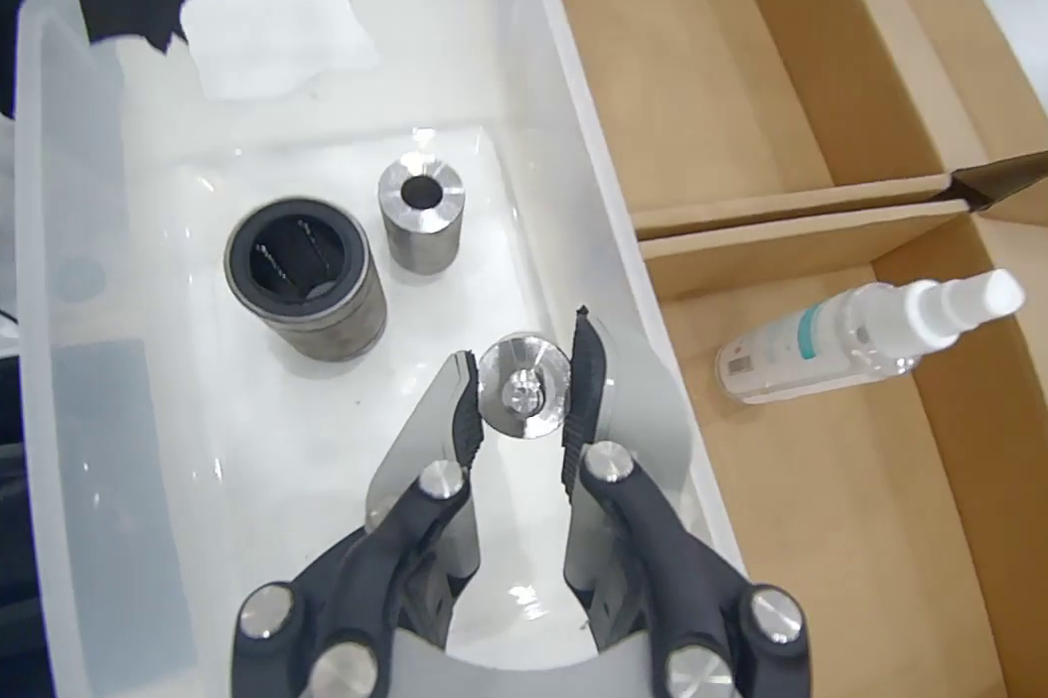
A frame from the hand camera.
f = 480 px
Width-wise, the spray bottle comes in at 0.04 meters.
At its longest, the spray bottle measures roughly 0.14 meters.
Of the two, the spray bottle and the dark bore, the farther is the dark bore.
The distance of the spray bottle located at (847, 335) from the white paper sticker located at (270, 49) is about 0.27 meters.
